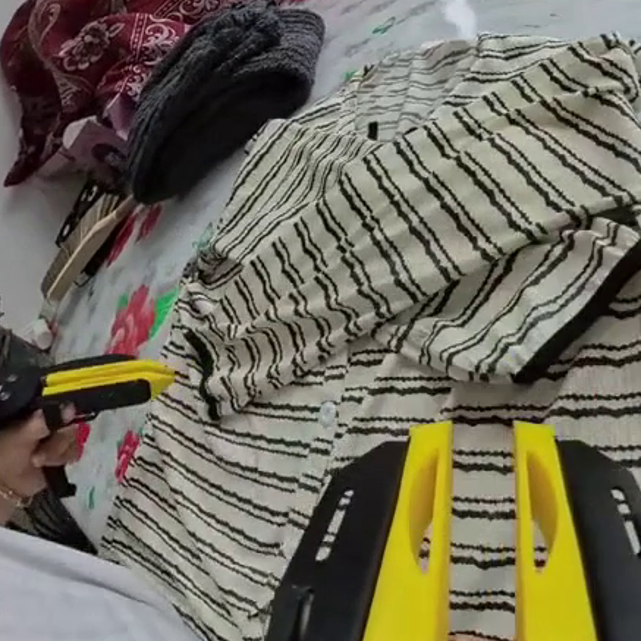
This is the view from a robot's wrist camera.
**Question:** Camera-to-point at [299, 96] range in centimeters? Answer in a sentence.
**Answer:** The camera sees the point at [299, 96] at a depth of 54.0 centimeters.

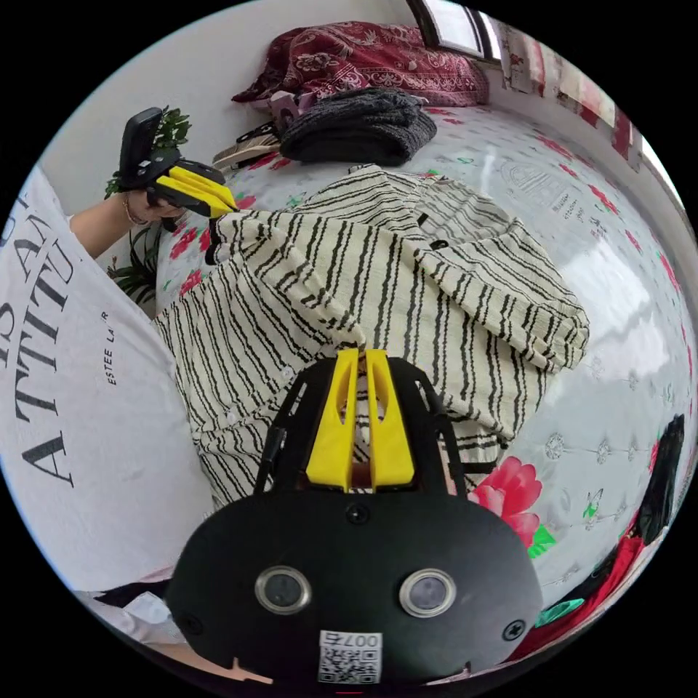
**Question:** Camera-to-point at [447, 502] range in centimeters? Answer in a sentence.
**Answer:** The camera sees the point at [447, 502] at a depth of 4.4 centimeters.

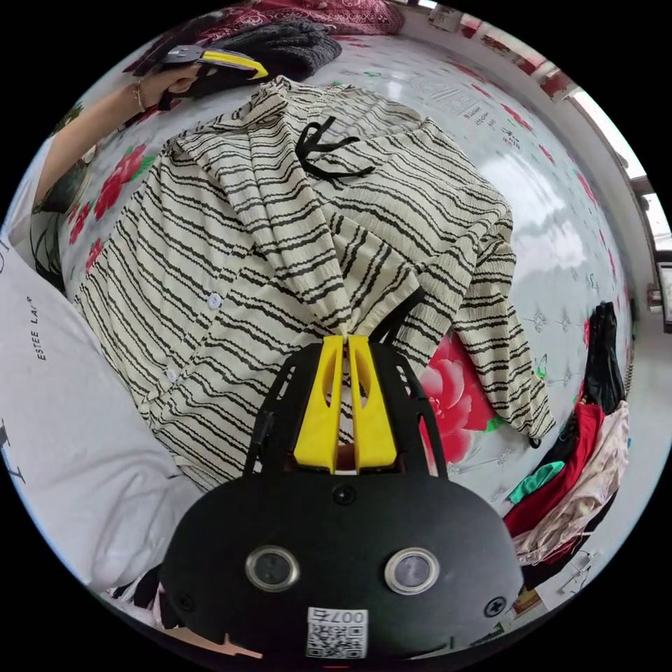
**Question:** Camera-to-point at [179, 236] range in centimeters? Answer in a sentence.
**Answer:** The camera sees the point at [179, 236] at a depth of 16.8 centimeters.

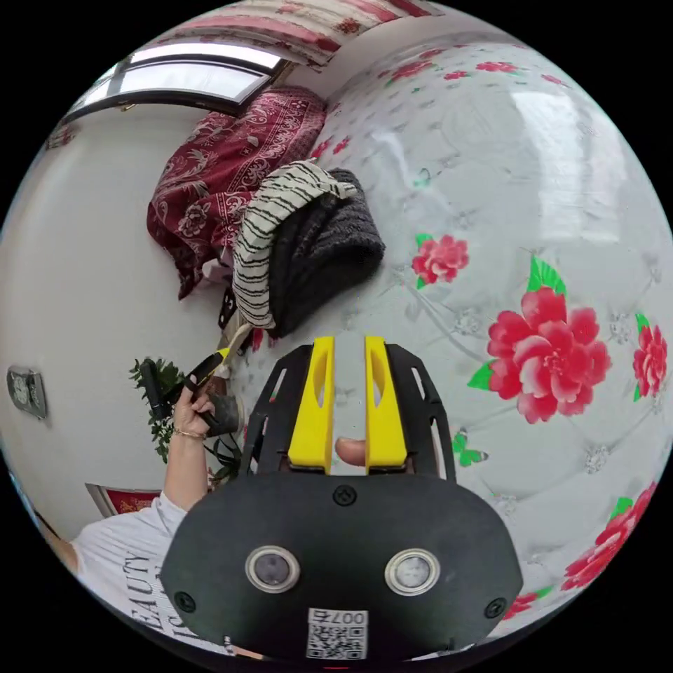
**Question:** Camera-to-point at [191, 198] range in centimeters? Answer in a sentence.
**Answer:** The camera sees the point at [191, 198] at a depth of 47.2 centimeters.

